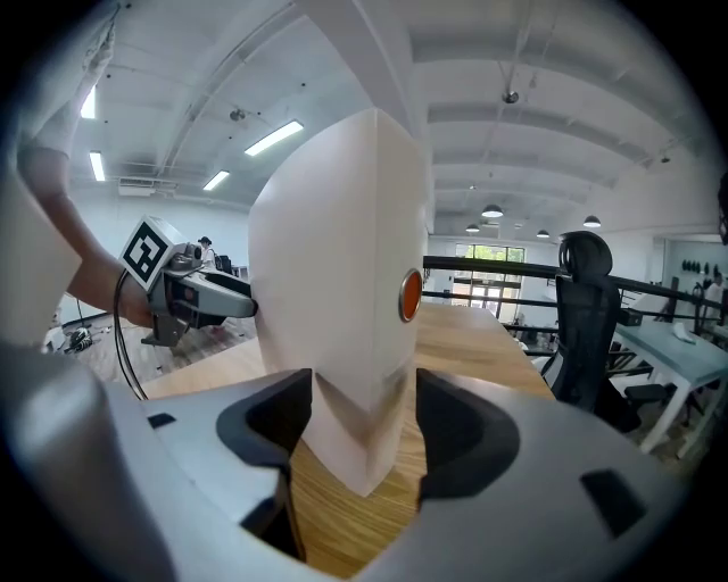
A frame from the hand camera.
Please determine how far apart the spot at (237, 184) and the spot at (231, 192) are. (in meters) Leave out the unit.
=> 0.34
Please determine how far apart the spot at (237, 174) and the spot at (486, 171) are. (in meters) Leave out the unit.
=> 7.01
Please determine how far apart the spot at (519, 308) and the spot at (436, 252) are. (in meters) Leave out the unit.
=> 4.35
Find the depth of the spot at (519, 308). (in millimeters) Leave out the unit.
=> 5696
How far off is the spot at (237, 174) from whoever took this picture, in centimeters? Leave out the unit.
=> 380
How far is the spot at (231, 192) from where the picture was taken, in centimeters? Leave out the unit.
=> 408
